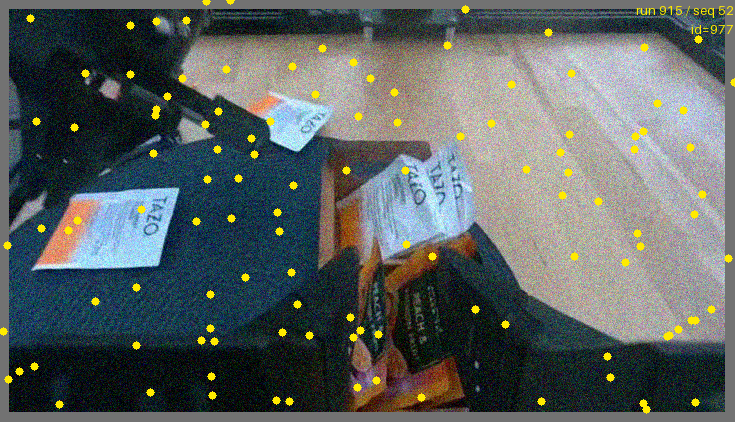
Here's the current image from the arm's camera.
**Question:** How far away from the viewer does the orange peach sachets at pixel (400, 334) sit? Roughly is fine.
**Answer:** 18cm

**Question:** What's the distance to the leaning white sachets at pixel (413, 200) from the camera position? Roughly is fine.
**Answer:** 23cm

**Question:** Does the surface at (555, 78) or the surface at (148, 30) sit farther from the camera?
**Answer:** the surface at (555, 78)

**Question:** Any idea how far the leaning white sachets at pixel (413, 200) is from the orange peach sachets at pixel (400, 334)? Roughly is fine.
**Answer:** 8cm

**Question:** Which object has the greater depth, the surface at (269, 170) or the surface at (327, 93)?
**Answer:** the surface at (327, 93)

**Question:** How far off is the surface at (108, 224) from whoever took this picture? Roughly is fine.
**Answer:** 27cm

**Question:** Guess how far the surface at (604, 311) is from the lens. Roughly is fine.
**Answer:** 25cm

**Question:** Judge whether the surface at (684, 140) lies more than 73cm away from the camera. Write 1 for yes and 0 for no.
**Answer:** 0

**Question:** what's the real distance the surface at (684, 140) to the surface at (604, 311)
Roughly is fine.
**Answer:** 24cm

